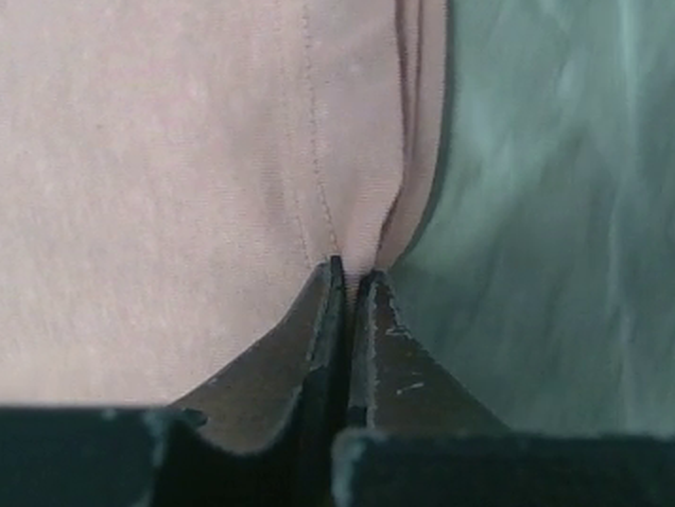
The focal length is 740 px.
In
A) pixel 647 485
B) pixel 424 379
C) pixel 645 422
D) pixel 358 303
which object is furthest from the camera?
pixel 645 422

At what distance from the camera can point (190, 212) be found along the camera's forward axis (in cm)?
16.1

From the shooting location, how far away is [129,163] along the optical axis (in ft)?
0.536

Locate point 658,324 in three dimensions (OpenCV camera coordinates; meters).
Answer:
(0.065, 0.014, 0.146)

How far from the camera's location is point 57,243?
168 millimetres

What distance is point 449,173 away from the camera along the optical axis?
152 mm

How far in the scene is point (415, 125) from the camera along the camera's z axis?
151mm

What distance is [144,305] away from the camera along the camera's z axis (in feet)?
0.542

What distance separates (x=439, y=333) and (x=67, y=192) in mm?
87

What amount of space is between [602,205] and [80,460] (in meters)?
0.131

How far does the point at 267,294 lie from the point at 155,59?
0.184 feet

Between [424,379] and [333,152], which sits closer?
[424,379]

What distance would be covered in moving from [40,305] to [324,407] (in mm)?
107

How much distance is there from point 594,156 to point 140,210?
0.318 ft

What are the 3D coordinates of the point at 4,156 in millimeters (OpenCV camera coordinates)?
(-74, -22, 169)

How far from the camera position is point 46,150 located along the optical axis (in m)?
0.167

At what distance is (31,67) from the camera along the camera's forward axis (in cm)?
16.7

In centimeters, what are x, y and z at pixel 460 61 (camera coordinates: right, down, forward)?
(2.6, -4.0, 15.0)

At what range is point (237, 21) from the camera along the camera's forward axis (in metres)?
0.155

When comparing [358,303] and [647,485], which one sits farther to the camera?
[358,303]

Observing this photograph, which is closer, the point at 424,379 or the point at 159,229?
the point at 424,379

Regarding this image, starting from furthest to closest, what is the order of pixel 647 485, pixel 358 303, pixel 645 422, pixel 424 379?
pixel 645 422 > pixel 358 303 > pixel 424 379 > pixel 647 485

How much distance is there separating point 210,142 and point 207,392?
8.2 centimetres
